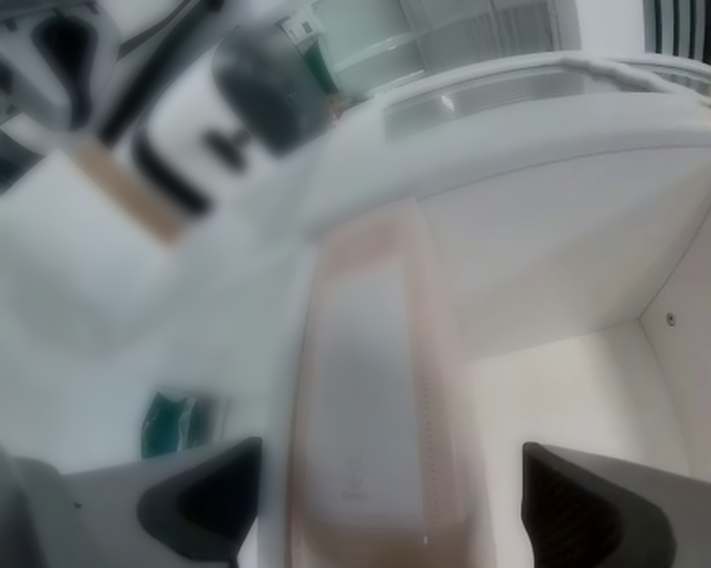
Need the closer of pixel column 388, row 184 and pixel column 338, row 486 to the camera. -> I'd say pixel column 338, row 486.
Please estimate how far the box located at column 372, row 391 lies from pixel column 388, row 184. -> Approximately 10.4 cm.
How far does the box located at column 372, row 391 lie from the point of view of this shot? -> The depth is 6.9 cm.
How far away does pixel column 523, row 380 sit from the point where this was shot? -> It's about 22.5 cm away.
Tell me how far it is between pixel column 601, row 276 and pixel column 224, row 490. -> Approximately 27.3 cm.
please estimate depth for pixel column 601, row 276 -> Somewhere near 14.7 cm.
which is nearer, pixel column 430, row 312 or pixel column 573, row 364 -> Pixel column 430, row 312 is in front.
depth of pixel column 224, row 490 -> Depth: 5.9 cm.
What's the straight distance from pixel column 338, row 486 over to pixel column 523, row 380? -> Around 25.9 cm, point to point.
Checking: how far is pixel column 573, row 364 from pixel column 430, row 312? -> Around 26.2 cm, point to point.
